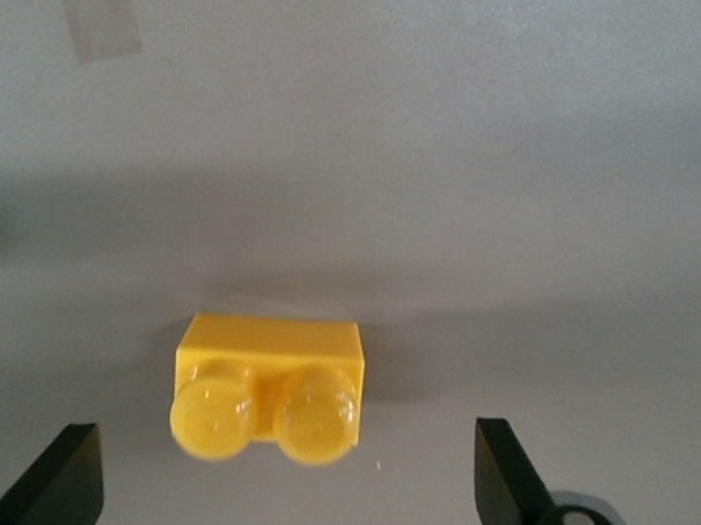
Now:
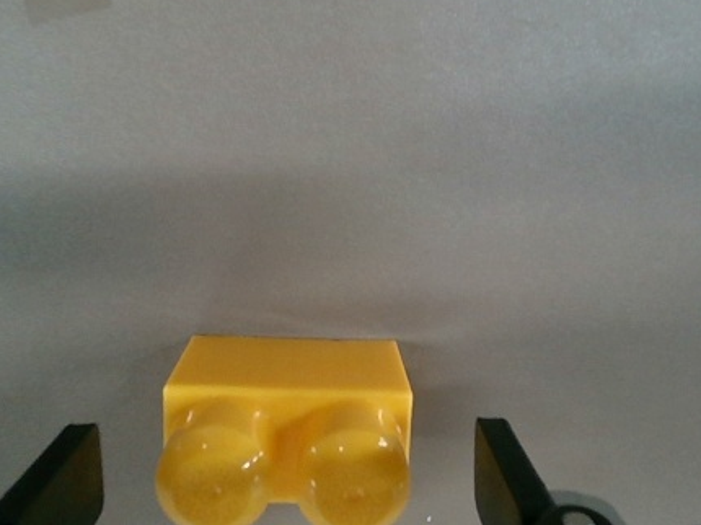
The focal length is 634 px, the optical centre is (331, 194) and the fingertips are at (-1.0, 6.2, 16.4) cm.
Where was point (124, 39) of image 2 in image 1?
[152, 78]
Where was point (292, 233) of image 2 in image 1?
[280, 234]
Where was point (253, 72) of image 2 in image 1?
[253, 107]
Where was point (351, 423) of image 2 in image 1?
[317, 380]
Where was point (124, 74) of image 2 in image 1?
[150, 105]
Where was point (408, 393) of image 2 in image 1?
[361, 361]
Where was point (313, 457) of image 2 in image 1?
[288, 404]
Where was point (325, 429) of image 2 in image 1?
[297, 383]
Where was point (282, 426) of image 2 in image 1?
[265, 380]
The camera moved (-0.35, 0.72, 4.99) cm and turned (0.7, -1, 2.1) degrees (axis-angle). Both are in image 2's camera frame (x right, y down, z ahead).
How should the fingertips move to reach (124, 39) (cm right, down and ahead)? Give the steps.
Match in image 1: (152, 78)
Lens distortion: small
With the camera's turn undone = (152, 78) rotated by (-0.7, 1, -2.1) degrees = (160, 93)
Parallax in y = 93 − 39 = 54 px
Pixels from centre = 93 − 194 = -101 px
Depth = (focal length × move down − pixels from centre × move ahead) / parallax = (634 × 0.72 − (-101) × 4.99) / 54 = (456.48 − (-503.99)) / 54 = 960.47 / 54 = 17.8 cm
Right of the camera = (x − centre x) × depth / focal length = (124 − 331) × 17.8 / 634 = -5.8 cm
Down from the camera = (y − centre y) × depth / focal length = (39 − 194) × 17.8 / 634 = -4.4 cm
Offset = (right, down, depth) − fingertips = (-5.8, -4.4, 17.8) − (-1.0, 6.2, 16.4) = (-4.8, -10.6, 1.4) cm
Would the fingertips close on that exact spot? no
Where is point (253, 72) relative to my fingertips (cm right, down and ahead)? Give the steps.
Match in image 1: (253, 107)
Lens distortion: small
With the camera's turn undone = (253, 107) rotated by (-0.7, 1, -2.1) degrees = (261, 118)
Parallax in y = 118 − 72 = 46 px
Pixels from centre = 118 − 194 = -76 px
Depth = (focal length × move down − pixels from centre × move ahead) / parallax = (634 × 0.72 − (-76) × 4.99) / 46 = (456.48 − (-379.24)) / 46 = 835.72 / 46 = 18.2 cm
Right of the camera = (x − centre x) × depth / focal length = (253 − 331) × 18.2 / 634 = -2.2 cm
Down from the camera = (y − centre y) × depth / focal length = (72 − 194) × 18.2 / 634 = -3.5 cm
Offset = (right, down, depth) − fingertips = (-2.2, -3.5, 18.2) − (-1.0, 6.2, 16.4) = (-1.2, -9.7, 1.8) cm
Would the fingertips close on that exact spot? no
